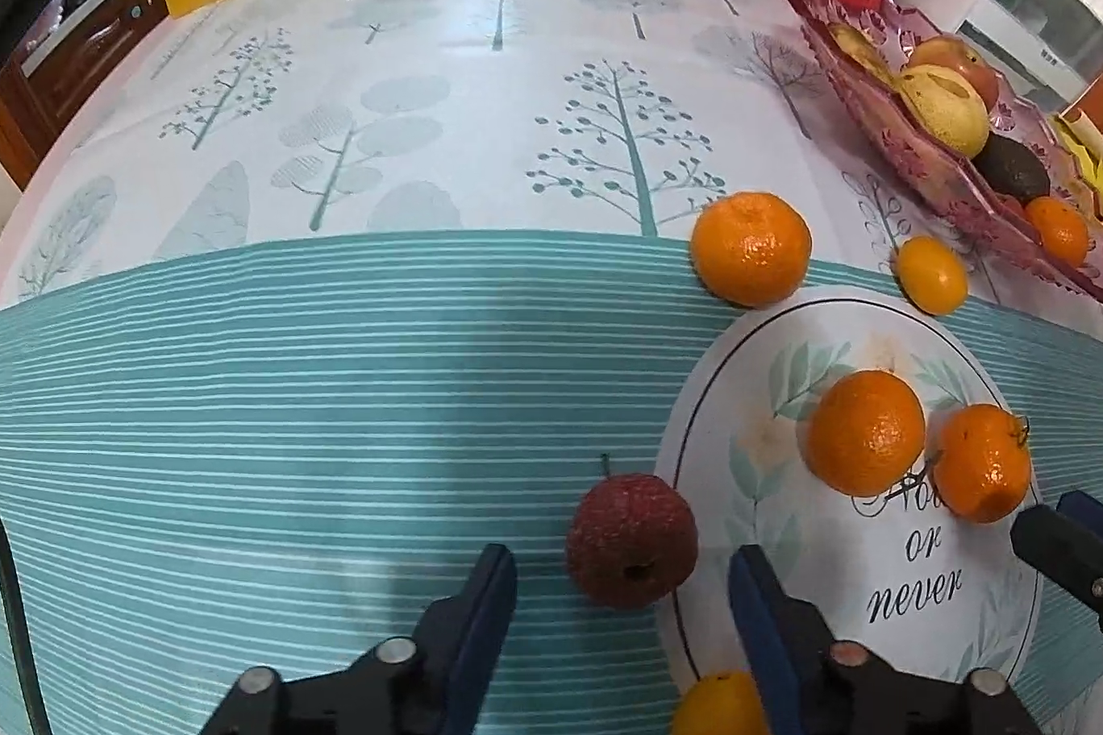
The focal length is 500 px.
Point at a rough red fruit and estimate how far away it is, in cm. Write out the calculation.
Pixel: (631, 541)
Edge pixels: (565, 541), (697, 541)
Size in the image = 697 - 565 = 132 px
Physical size ≈ 3.2 cm
Distance = focal length × physical size / size in the image = 500 × 3.2 / 132 = 12.1 cm
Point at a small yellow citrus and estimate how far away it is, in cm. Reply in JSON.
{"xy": [724, 734], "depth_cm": 10.2}
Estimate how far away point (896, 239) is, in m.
0.20
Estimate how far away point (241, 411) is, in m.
0.13
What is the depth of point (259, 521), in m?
0.12
